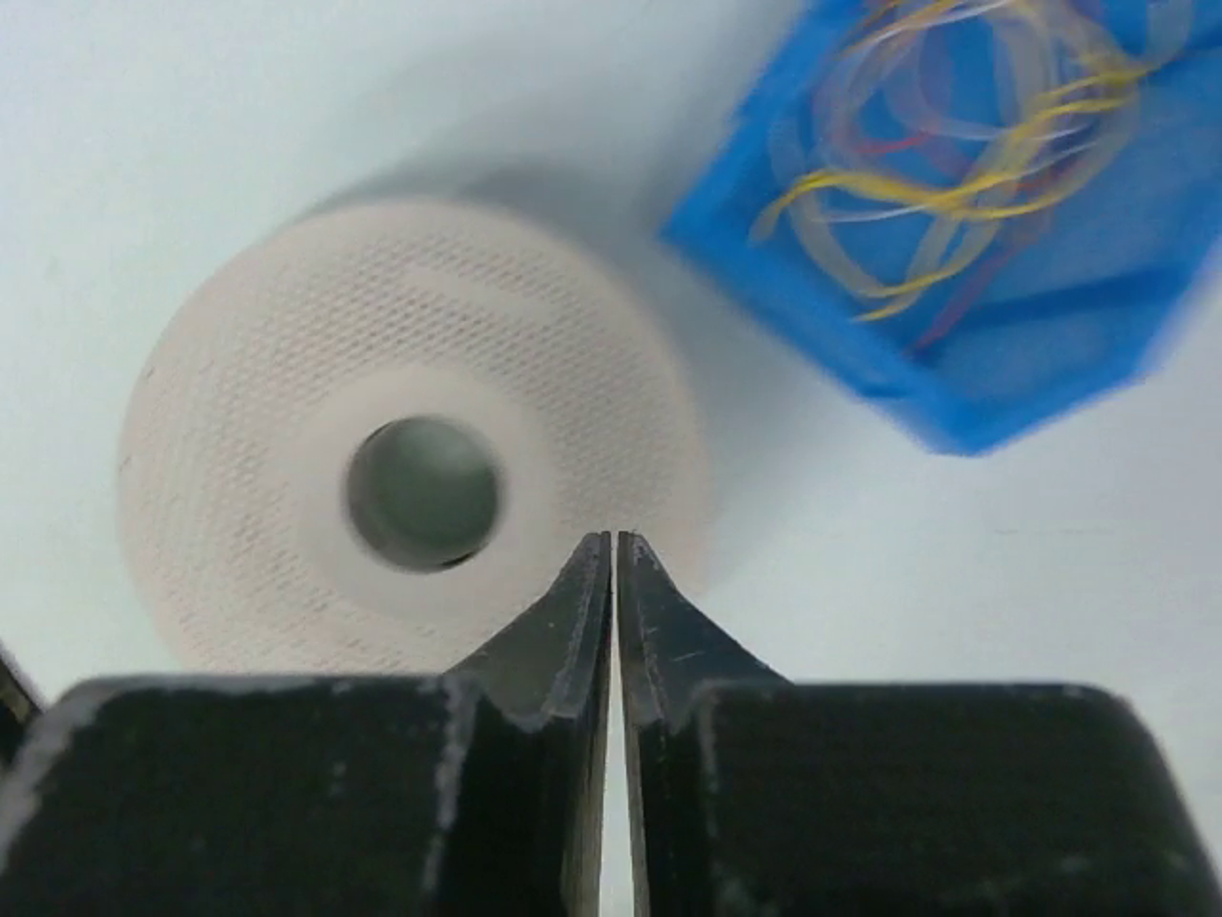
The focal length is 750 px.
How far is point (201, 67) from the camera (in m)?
0.30
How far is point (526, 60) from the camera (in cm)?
31.5
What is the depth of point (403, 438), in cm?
27.3
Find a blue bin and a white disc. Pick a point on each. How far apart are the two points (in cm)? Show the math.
Blue bin: pixel (1066, 323), depth ≈ 27.2 cm
White disc: pixel (367, 319), depth ≈ 25.1 cm
Difference in the image plane ≈ 24.9 cm
Depth difference = 27.2 - 25.1 = 2.1 cm
Distance = sqrt(difference in the image plane^2 + depth difference^2) = sqrt(24.9^2 + 2.1^2) = 25.0 cm
